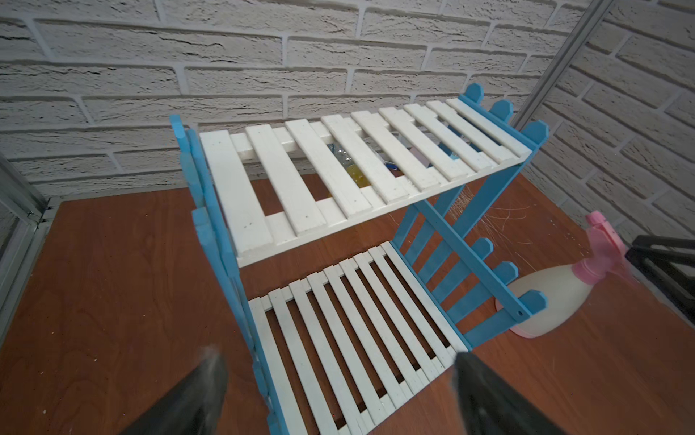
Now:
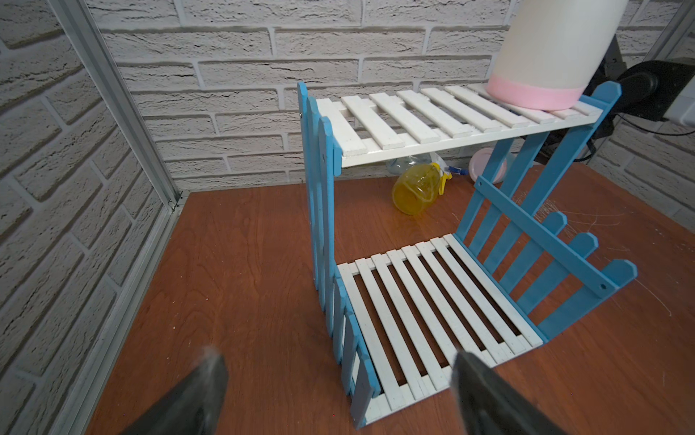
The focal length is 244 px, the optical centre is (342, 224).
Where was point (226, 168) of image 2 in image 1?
[114, 167]
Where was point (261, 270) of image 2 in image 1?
[172, 308]
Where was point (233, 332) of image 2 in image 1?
[136, 400]
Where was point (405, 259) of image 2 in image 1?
[342, 275]
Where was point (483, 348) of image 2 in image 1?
[418, 367]
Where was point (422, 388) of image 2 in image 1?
[362, 426]
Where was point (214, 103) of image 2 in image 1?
[77, 82]
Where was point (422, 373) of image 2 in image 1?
[361, 408]
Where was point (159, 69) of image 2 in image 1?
out of view
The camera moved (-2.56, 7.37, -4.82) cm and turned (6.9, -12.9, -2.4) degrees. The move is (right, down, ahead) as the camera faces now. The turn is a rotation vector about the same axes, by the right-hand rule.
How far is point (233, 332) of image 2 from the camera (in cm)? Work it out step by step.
Same point in image 1: (136, 400)
Lens distortion: small, but non-square pixels can throw off triangulation
Estimated depth ≈ 36.4 cm
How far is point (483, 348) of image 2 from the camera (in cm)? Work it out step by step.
Same point in image 1: (418, 367)
Lens distortion: small, but non-square pixels can throw off triangulation
Estimated depth ≈ 34.9 cm
